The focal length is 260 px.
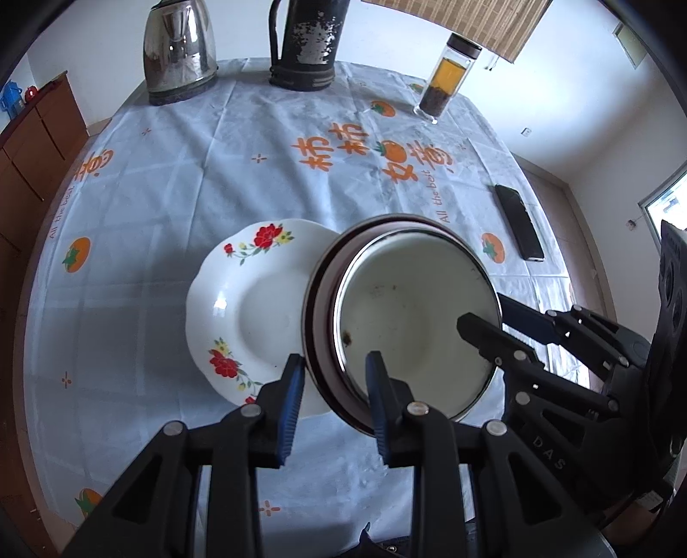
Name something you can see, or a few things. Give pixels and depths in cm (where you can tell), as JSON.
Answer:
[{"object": "dark thermos jug", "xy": [305, 43]}, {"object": "dark red-rimmed bowl", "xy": [315, 309], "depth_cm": 11.5}, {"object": "glass tea bottle", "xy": [446, 77]}, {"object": "steel kettle", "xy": [178, 51]}, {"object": "white enamel bowl", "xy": [411, 317], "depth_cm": 17.0}]

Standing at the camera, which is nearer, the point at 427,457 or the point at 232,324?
the point at 427,457

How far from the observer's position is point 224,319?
0.711ft

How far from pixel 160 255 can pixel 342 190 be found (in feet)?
0.78

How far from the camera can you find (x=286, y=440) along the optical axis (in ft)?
0.24

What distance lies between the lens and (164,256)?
0.25 m

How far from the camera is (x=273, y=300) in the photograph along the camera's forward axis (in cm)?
23.9

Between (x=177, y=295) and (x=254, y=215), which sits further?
(x=254, y=215)

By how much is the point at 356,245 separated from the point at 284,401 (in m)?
0.08

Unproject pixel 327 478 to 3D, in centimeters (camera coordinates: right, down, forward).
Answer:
(-0.8, 17.9, 20.7)

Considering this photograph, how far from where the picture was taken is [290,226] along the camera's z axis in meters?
0.24

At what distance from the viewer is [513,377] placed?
0.320 ft

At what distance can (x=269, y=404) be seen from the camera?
0.272 feet

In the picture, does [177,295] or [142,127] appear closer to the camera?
[177,295]

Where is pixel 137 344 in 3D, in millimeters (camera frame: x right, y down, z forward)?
(-205, 53, 210)

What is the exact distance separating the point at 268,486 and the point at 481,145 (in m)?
0.71

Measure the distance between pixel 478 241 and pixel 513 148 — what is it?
2525 mm

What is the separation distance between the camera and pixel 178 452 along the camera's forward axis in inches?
2.12
